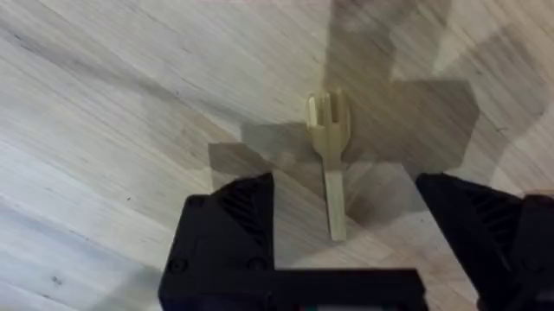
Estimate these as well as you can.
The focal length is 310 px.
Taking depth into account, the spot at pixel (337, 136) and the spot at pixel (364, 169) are 3.3 cm apart.
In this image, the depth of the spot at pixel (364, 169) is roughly 20.4 cm.
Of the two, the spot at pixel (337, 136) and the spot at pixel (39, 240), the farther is the spot at pixel (39, 240).
